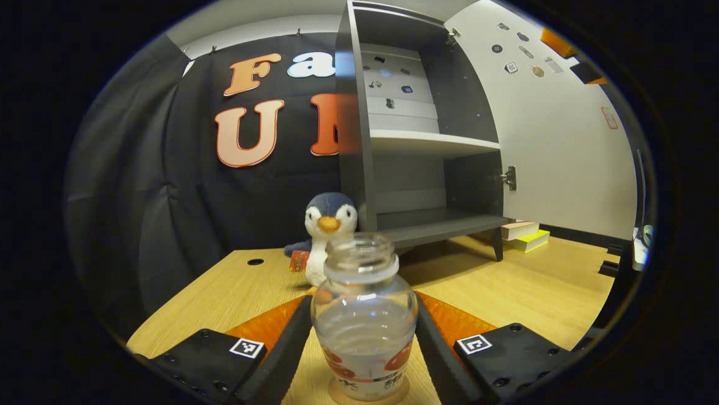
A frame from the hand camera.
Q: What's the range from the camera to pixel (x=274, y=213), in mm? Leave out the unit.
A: 699
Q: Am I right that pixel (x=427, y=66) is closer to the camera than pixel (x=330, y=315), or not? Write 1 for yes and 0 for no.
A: 0
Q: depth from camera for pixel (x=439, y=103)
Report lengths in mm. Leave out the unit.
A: 600
